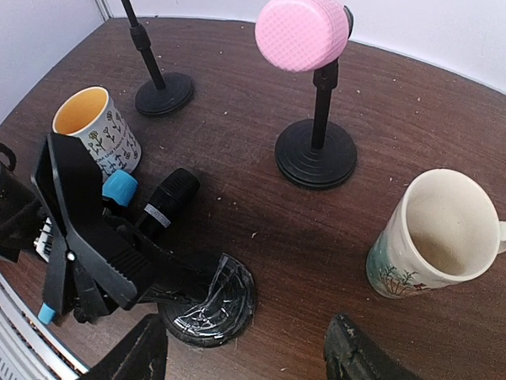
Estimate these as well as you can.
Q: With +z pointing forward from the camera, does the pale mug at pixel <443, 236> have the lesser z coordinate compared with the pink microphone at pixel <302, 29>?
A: no
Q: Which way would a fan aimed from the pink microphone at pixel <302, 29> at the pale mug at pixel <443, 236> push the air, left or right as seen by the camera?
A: right
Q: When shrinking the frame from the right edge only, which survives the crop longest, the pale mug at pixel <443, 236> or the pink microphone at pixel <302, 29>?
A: the pink microphone
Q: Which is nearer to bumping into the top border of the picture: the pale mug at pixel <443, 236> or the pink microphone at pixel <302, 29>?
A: the pink microphone
